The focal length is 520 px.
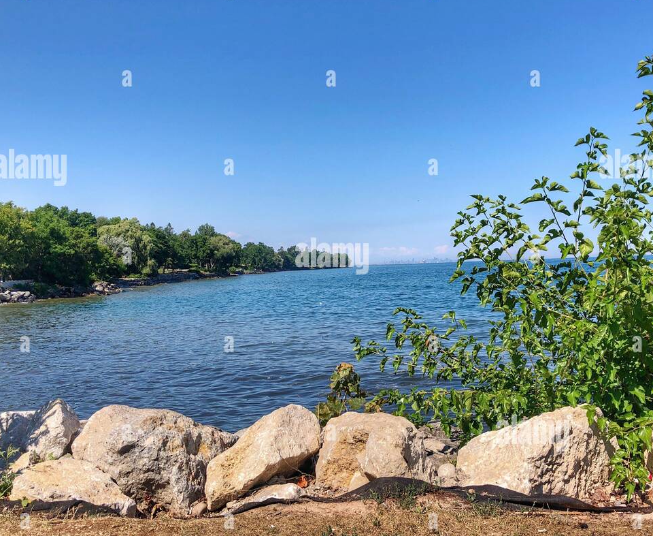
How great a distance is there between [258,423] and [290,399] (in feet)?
26.7

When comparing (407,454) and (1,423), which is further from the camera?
(1,423)

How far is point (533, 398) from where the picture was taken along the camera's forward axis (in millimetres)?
7893

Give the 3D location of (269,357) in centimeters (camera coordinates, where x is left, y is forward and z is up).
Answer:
(255, 2354, -404)

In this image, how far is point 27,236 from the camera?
73.6 meters

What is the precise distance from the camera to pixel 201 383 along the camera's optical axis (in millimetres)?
19115

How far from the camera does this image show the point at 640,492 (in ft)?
21.6

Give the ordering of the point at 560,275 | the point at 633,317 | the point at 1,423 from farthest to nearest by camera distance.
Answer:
the point at 1,423 → the point at 560,275 → the point at 633,317

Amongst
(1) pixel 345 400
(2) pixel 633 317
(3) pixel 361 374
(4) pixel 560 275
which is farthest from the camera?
(3) pixel 361 374

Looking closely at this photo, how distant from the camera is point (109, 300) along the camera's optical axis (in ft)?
217

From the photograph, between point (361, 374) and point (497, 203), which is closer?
point (497, 203)

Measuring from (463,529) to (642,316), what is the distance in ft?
10.7

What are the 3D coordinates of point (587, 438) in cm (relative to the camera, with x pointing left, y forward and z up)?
(-337, 667, -221)

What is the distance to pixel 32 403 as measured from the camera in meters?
16.6

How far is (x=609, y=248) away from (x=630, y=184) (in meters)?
1.19

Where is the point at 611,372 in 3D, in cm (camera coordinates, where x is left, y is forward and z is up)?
(-348, 633, -128)

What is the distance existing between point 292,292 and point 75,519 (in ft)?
242

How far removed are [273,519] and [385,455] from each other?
5.79ft

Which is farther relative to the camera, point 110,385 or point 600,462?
point 110,385

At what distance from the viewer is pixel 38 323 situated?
4010cm

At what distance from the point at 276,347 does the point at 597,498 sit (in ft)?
66.4

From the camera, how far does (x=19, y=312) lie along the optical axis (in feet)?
165

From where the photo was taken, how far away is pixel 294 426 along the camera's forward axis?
317 inches
